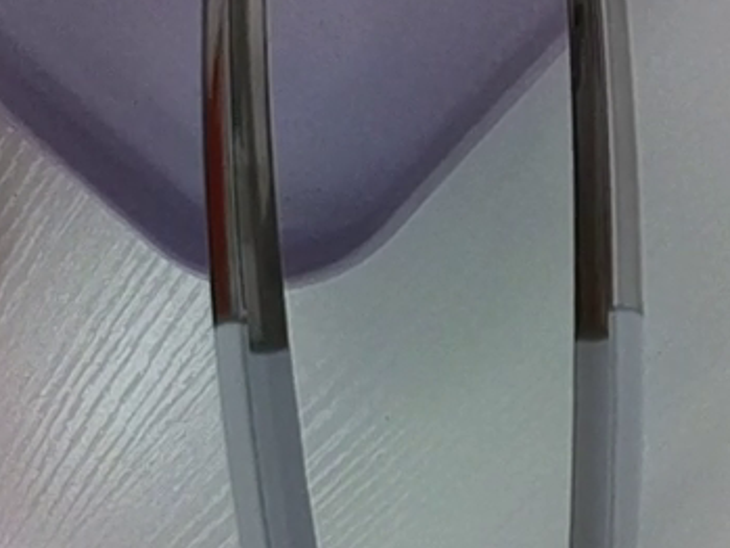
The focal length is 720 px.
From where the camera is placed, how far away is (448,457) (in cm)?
17.5

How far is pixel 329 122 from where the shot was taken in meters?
0.150

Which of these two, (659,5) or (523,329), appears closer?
(659,5)

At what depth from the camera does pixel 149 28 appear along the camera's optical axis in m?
0.144

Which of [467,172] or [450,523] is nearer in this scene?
[467,172]

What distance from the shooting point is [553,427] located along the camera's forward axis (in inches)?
6.82

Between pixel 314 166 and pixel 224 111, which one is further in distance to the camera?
pixel 314 166

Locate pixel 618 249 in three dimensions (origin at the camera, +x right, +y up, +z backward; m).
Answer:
(0.023, 0.002, -0.063)

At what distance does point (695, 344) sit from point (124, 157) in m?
0.143

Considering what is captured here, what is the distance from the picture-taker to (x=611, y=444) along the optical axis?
0.202 ft

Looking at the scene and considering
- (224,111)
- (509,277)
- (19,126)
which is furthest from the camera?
(509,277)

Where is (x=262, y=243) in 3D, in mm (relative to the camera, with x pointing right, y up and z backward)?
(-9, 3, -65)

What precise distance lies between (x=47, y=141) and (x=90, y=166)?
0.011 metres

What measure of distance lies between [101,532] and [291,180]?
11.1cm

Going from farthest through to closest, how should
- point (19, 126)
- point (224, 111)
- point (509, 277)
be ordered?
point (509, 277)
point (19, 126)
point (224, 111)

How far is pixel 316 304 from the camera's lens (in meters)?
0.164

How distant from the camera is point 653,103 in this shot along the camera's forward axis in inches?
5.92

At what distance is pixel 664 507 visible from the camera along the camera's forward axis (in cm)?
18.1

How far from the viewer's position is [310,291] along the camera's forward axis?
0.163 meters

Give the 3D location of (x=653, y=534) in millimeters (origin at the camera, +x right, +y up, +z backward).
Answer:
(81, -75, -184)

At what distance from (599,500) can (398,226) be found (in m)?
0.096

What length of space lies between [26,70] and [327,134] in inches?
2.74

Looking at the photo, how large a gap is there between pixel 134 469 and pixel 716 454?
15.6cm
